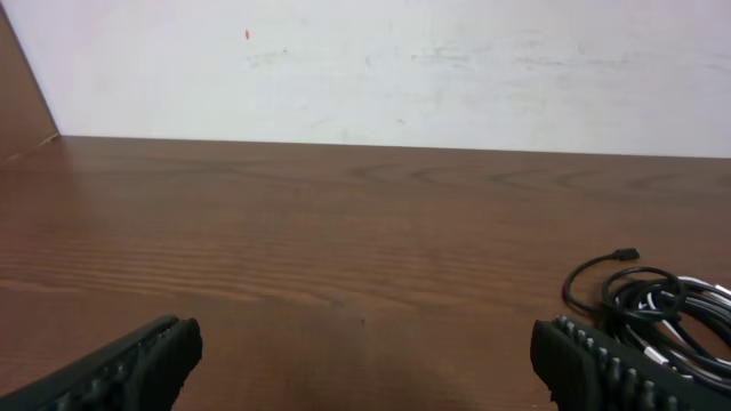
Question: the point at 390,388 vs the point at 201,171, which is further away
Answer: The point at 201,171 is farther.

Question: checking depth order, the point at 192,49 or the point at 358,339 nearer the camera?
Answer: That would be the point at 358,339.

Question: Looking from the camera, how much further away is the point at 403,217 than the point at 471,352?
Answer: 15.7 cm more distance.

